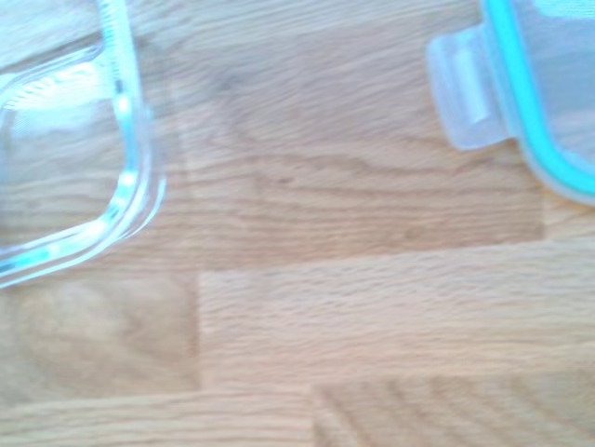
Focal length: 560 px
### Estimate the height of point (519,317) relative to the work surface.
0 millimeters

